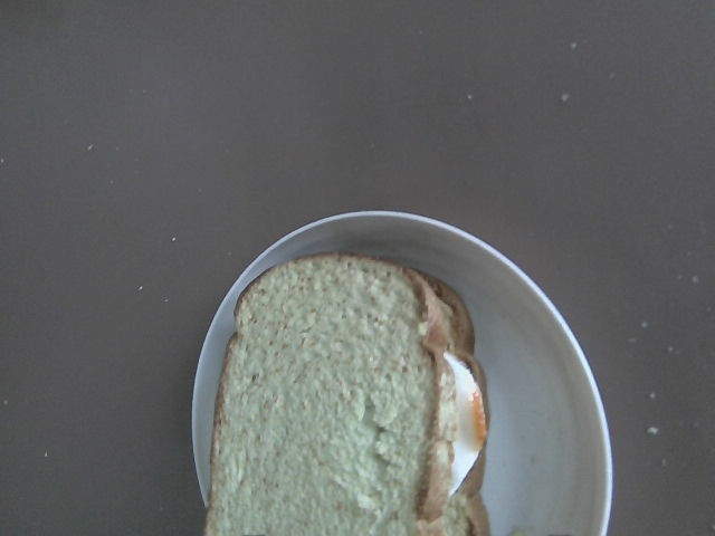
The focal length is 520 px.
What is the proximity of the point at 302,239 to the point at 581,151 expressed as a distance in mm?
131

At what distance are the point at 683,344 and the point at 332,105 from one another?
198mm

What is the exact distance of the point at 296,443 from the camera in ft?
0.70

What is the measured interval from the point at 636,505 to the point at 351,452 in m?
0.12

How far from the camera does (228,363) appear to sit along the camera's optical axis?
0.774 ft

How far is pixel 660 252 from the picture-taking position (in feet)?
0.67

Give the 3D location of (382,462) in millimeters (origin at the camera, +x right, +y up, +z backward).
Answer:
(9, -74, -194)

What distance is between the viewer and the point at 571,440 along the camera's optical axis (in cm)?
20.8

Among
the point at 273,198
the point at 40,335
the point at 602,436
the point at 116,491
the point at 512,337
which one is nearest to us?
the point at 602,436

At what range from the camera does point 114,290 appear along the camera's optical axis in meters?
0.35

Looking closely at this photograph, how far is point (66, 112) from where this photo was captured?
0.38m

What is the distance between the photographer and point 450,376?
0.19 metres

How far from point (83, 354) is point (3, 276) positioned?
0.12 m

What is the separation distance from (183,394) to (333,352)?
0.498 ft

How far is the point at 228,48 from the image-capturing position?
31.3 cm

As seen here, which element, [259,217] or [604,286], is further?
[259,217]

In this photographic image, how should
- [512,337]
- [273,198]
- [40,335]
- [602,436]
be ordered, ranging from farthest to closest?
[40,335] → [273,198] → [512,337] → [602,436]

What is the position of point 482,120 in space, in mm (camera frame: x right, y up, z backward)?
(57, 68, -240)

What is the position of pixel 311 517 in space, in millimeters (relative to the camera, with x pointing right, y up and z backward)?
(-19, -100, -206)

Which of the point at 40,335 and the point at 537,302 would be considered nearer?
the point at 537,302

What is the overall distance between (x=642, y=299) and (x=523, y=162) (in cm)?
7.6

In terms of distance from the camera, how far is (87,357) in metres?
0.36

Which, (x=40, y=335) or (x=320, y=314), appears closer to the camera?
(x=320, y=314)
